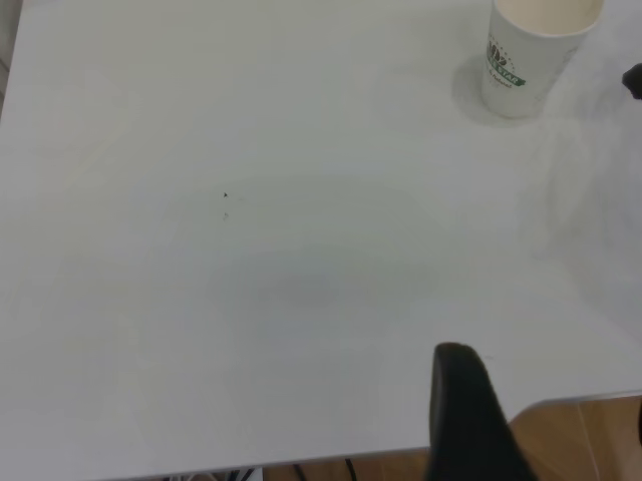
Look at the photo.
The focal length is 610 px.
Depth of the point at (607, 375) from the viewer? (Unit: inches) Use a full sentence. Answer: In this image, the depth of the point at (607, 375) is roughly 18.4 in.
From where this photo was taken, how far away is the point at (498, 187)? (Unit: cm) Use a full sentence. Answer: Seen from the camera, the point at (498, 187) lies at a depth of 54.3 cm.
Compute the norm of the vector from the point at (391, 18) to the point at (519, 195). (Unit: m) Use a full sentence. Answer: The segment joining the point at (391, 18) and the point at (519, 195) has a length of 0.240 m.
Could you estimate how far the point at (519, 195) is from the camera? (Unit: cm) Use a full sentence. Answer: The distance between the lens and the point at (519, 195) is 53.9 cm.
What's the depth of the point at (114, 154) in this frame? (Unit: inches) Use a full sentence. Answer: Looking through the camera, the point at (114, 154) is about 22.8 in away.
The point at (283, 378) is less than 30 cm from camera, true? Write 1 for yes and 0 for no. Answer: 0
